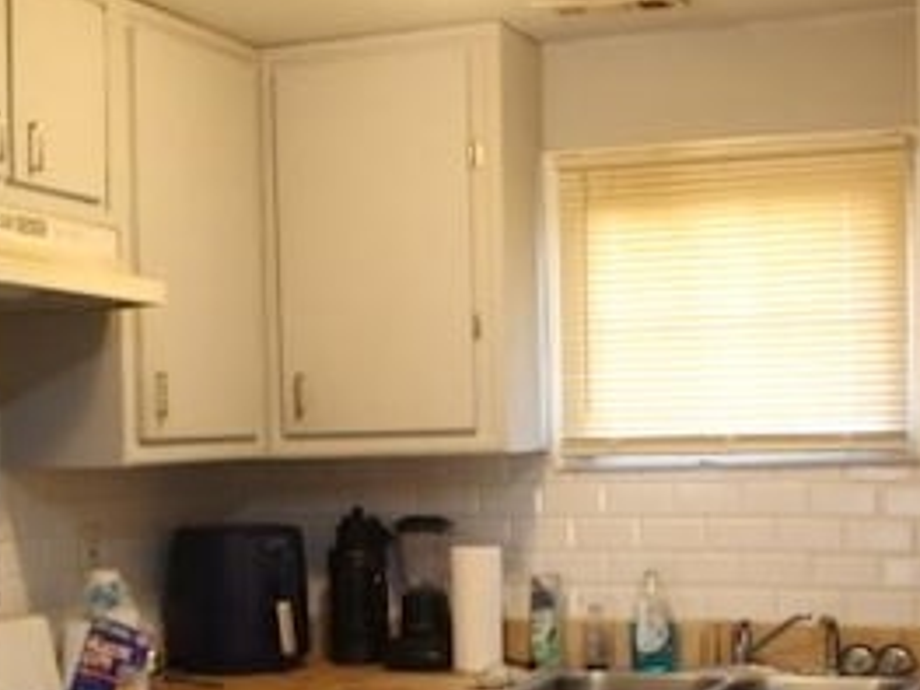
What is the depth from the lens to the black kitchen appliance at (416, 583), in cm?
411.3
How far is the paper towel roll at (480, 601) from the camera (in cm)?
402.7
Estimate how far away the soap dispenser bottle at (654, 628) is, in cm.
401.6
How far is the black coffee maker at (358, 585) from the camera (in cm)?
418.8
